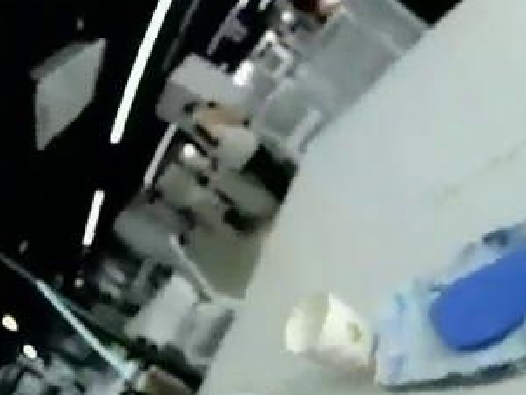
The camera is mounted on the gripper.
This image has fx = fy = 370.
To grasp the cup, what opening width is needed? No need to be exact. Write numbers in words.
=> Six centimetres
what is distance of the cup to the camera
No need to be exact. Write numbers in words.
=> Thirty centimetres
